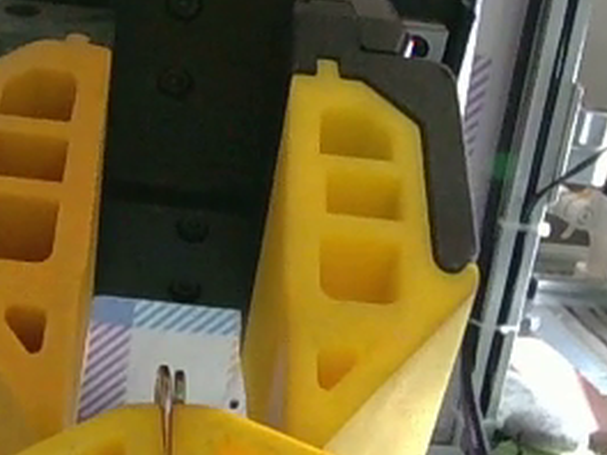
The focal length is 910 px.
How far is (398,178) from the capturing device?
13.2 centimetres

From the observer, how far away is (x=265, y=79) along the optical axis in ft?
0.53

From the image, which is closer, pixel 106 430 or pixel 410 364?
pixel 106 430

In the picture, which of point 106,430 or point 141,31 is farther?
point 141,31

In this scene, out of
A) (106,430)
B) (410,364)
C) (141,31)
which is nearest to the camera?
(106,430)

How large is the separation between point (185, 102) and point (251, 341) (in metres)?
0.04

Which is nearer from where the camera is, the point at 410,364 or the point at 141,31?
the point at 410,364

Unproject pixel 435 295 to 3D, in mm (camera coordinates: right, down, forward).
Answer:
(16, 8, 120)

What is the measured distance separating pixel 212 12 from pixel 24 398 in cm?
8.0

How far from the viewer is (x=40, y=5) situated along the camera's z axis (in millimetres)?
149

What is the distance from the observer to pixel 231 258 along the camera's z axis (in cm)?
17.6

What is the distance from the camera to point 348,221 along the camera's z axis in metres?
0.12

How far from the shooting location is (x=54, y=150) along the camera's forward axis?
4.88 inches

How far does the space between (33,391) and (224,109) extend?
0.250 ft

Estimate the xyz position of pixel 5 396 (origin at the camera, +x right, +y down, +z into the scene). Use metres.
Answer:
(-0.033, 0.019, 0.100)

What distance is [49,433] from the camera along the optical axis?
0.324 feet

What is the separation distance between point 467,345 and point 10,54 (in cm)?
71.4

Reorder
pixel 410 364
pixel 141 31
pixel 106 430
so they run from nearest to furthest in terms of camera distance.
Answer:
1. pixel 106 430
2. pixel 410 364
3. pixel 141 31

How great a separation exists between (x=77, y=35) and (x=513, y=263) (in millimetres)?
672

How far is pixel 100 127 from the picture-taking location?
126 millimetres

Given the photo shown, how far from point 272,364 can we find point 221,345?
2.207ft

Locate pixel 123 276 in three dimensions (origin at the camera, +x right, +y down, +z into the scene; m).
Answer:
(-0.035, 0.010, 0.176)

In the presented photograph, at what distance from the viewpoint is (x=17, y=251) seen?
0.12m
